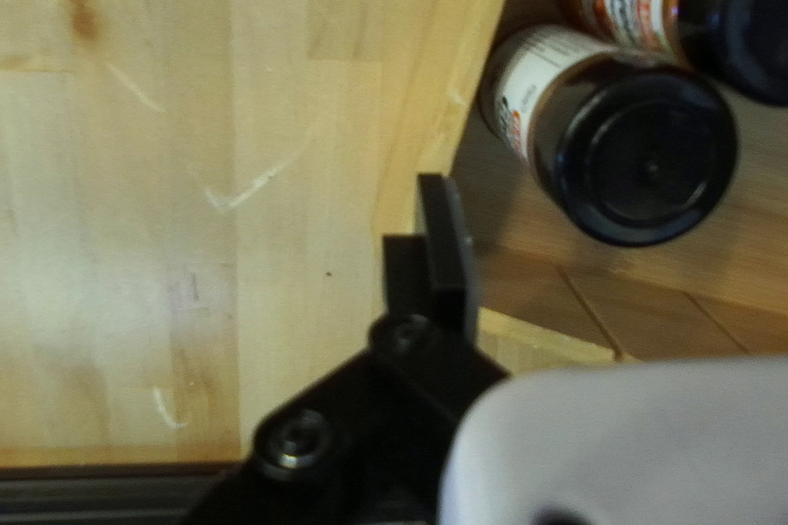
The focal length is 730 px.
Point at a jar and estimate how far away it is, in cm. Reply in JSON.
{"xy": [616, 126], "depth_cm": 16.7}
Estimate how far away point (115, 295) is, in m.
0.301
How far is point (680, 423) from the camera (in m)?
0.083
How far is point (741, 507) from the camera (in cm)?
7.1
